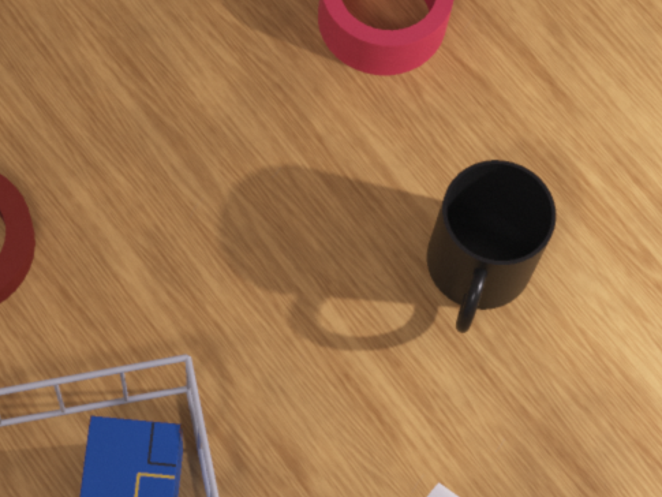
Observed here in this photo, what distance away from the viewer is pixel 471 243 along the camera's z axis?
4.183 feet

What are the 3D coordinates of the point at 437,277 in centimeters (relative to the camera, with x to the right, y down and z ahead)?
(7.9, 2.2, 125.2)

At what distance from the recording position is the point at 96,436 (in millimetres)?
1131

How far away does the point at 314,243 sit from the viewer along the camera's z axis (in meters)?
1.271

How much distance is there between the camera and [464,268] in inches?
47.21

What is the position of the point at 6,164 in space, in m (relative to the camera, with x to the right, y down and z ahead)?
(-0.248, -0.064, 1.278)

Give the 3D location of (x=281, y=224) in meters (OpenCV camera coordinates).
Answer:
(-0.037, -0.018, 1.275)

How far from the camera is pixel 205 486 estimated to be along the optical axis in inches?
46.88

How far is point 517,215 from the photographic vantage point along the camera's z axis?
1.264 metres

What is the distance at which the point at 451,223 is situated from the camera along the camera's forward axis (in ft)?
4.200

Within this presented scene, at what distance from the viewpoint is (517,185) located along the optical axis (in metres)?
1.226

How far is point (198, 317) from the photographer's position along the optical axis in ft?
4.076
